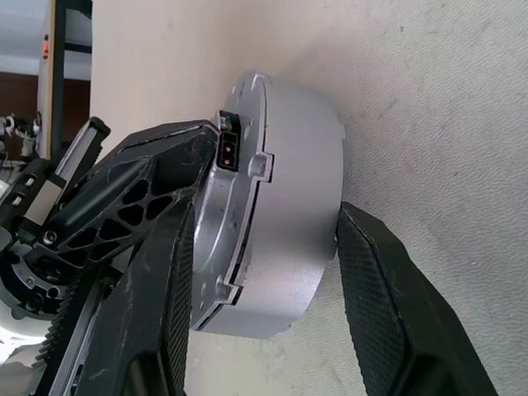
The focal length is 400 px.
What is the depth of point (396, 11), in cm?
11.4
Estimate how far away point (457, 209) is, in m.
0.096
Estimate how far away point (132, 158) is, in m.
0.121
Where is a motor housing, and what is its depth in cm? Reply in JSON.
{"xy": [290, 206], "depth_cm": 9.8}
